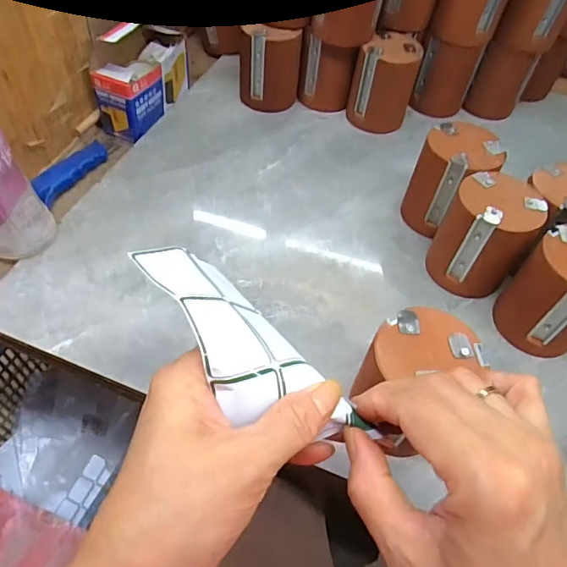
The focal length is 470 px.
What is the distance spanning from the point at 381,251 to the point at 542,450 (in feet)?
1.11

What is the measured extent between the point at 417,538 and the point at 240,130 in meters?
0.54

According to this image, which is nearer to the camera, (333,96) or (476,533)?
(476,533)

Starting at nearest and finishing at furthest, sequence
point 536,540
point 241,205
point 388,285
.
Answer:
1. point 536,540
2. point 388,285
3. point 241,205

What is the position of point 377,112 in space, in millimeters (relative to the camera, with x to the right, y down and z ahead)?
(120, -220, 606)

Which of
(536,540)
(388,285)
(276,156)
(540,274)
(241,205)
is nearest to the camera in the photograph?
(536,540)

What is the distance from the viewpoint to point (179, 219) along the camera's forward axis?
51.6cm

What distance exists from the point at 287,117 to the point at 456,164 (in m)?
0.27

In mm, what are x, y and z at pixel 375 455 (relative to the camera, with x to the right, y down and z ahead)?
(43, 80, 219)

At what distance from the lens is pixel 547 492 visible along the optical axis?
0.585 feet

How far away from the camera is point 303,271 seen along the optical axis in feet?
1.59

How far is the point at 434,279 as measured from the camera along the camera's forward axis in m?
0.49

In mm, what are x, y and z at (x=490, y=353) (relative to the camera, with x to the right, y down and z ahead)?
(194, 66, 442)

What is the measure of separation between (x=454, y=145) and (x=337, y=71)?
0.22 meters

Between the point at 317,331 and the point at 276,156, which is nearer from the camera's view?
the point at 317,331

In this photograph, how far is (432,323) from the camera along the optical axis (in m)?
0.34

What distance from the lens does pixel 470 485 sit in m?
0.17

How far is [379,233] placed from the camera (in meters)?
0.53

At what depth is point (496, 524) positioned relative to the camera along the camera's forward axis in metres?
0.17

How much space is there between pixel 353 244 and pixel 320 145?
16.9cm

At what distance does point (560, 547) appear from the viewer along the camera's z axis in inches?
7.03

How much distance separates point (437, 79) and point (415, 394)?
1.812 ft

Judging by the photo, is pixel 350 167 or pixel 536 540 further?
pixel 350 167
